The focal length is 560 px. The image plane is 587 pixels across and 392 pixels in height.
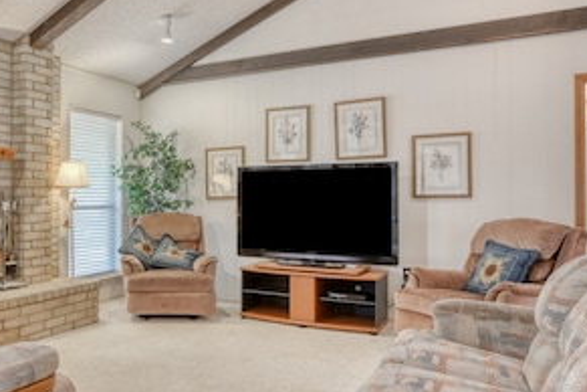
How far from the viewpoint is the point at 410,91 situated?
17.9ft

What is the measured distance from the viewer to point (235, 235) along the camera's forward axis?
594 cm

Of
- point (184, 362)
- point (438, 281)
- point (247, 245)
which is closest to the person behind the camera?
point (184, 362)

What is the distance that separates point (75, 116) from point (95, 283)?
178 cm

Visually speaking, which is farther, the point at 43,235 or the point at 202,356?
the point at 43,235

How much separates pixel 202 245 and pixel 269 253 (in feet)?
2.42

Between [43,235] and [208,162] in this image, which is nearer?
[43,235]

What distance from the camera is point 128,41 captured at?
5207 mm

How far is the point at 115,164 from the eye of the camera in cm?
595

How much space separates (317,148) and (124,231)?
2.32m

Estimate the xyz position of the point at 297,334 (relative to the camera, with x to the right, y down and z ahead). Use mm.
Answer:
(-16, 1133, 4718)

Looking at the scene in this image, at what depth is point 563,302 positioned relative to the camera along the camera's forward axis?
2298 millimetres

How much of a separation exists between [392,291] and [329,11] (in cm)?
267

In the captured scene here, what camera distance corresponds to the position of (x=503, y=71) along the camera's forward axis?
5.25 m

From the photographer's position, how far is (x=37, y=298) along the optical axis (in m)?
4.03

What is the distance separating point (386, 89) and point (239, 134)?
1.50 meters

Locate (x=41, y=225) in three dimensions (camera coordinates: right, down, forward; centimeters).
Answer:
(-228, 27, 469)

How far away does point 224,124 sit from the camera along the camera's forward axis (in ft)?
19.7

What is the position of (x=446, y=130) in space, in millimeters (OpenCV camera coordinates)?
(1260, -576, 5384)

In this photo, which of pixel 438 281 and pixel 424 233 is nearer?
pixel 438 281

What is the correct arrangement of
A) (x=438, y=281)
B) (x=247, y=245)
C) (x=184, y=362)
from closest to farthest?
(x=184, y=362)
(x=438, y=281)
(x=247, y=245)

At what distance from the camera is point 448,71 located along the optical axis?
539 centimetres

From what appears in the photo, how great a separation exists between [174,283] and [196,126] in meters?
1.99
